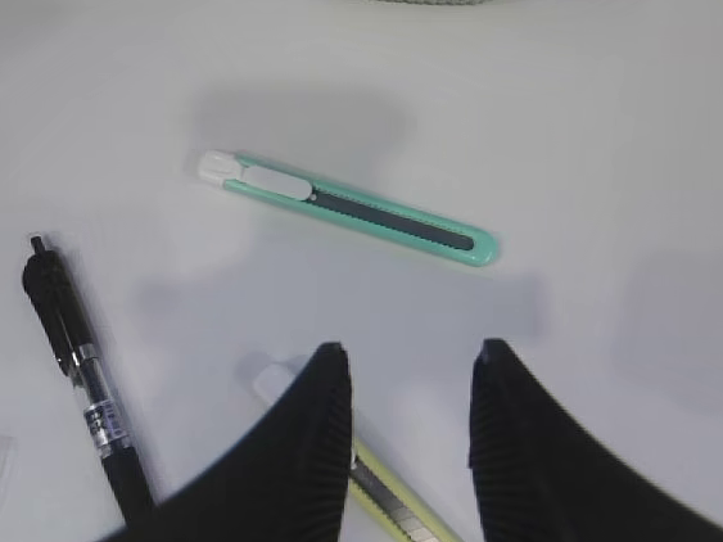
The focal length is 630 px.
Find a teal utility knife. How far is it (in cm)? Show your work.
Location: (275, 184)
Opposite edges: (201, 161), (498, 253)
Span in the image = √((498 - 201)² + (253 - 161)²) = 311 px
True span ≈ 12.9 cm
Distance = focal length × true span / span in the image = 630 × 12.9 / 311 = 26.1 cm
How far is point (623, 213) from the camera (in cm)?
27.1
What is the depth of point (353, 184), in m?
0.273
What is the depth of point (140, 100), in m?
0.284
